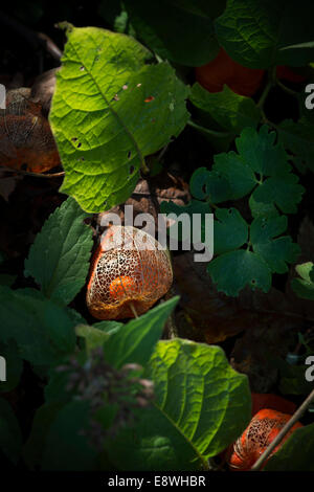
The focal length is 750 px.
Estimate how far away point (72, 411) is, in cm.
28.6
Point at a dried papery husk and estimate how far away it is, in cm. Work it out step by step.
Location: (127, 274)
Endpoints: (104, 318), (148, 233)
Size in pixels = √((148 - 104)² + (318 - 233)²) = 96 px
True size ≈ 4.9 cm
Distance from the camera = focal length × true size / size in pixels = 750 × 4.9 / 96 = 38.3 cm
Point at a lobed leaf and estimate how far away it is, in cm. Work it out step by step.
Location: (186, 409)
Endpoints: (143, 468), (224, 355)
Size in pixels = √((224 - 143)² + (468 - 355)²) = 139 px
True size ≈ 6.4 cm
Distance from the camera = focal length × true size / size in pixels = 750 × 6.4 / 139 = 34.5 cm
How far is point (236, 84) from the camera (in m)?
0.432
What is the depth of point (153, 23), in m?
0.414
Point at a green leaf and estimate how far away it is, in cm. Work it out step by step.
Location: (112, 115)
Endpoints: (99, 209), (120, 36)
Size in pixels = √((120 - 99)² + (209 - 36)²) = 174 px
True size ≈ 8.8 cm
Distance from the camera = focal length × true size / size in pixels = 750 × 8.8 / 174 = 37.9 cm
